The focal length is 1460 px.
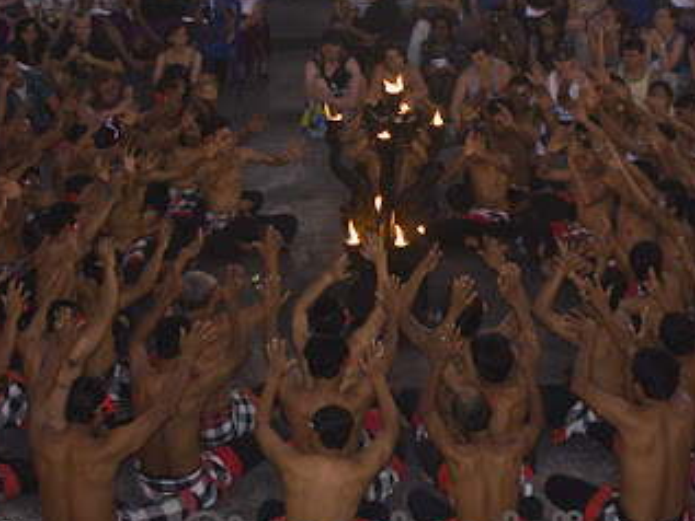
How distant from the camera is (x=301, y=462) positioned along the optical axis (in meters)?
7.78

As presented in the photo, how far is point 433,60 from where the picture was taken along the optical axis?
1462 centimetres

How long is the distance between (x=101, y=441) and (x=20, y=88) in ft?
24.3

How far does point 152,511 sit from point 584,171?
450 cm

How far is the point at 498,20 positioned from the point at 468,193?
319 cm

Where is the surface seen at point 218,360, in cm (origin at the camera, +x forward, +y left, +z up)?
(881, 77, -60)

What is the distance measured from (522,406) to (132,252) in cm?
427

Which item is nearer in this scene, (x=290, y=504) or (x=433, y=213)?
(x=290, y=504)

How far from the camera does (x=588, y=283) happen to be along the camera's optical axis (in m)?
8.71

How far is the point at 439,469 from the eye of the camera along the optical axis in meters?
8.60

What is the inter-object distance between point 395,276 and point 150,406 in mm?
1871

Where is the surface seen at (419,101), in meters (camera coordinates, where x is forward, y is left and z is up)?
(12.94, -0.64, 1.41)

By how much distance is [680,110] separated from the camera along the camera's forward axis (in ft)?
41.3

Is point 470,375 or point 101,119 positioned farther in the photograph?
point 101,119

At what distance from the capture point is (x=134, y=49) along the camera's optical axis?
15.7 m

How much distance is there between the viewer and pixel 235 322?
29.5ft

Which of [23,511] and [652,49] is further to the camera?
[652,49]

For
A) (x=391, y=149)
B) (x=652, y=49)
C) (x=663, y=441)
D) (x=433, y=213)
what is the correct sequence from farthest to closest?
(x=652, y=49)
(x=433, y=213)
(x=391, y=149)
(x=663, y=441)

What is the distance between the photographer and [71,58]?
49.9 feet

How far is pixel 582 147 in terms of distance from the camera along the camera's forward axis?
11576 mm

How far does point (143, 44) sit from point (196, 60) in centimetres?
140

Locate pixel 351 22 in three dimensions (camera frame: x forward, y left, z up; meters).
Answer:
(15.63, -0.05, 2.56)

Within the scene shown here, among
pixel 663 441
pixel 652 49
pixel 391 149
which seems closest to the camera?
pixel 663 441
